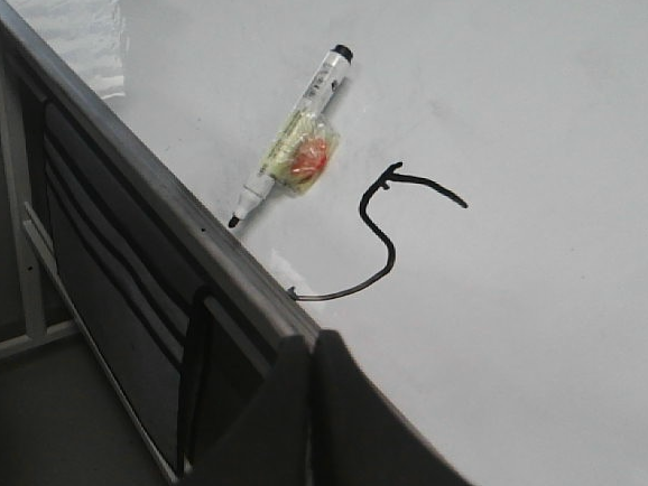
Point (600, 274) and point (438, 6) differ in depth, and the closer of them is point (600, 274).
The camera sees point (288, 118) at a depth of 0.34 m.
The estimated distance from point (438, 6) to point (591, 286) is 0.20 m.
